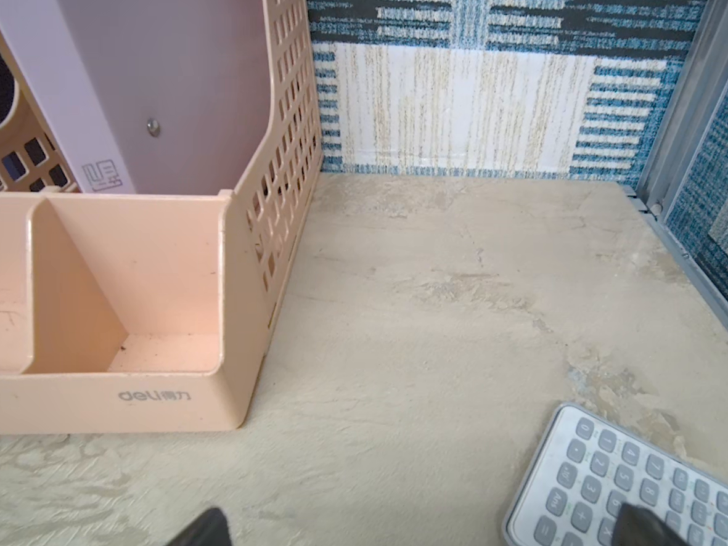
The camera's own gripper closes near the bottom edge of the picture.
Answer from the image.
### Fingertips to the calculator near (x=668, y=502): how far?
roughly 151 millimetres

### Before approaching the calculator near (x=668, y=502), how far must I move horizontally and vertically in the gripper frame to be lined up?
110 millimetres right, then 74 millimetres down

